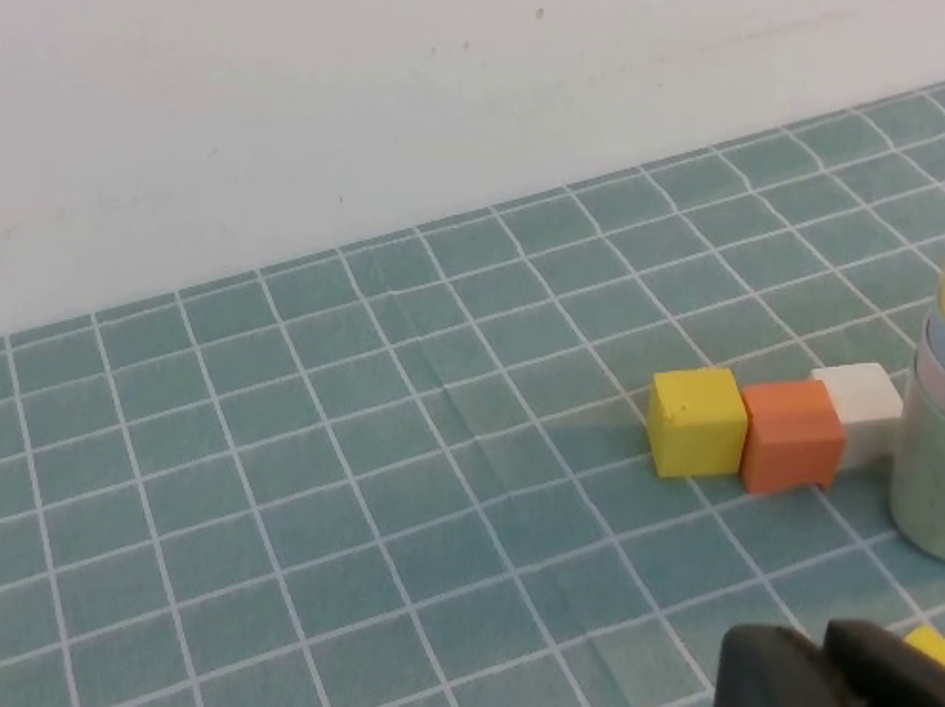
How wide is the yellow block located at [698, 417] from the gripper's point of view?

About 4.2 cm across.

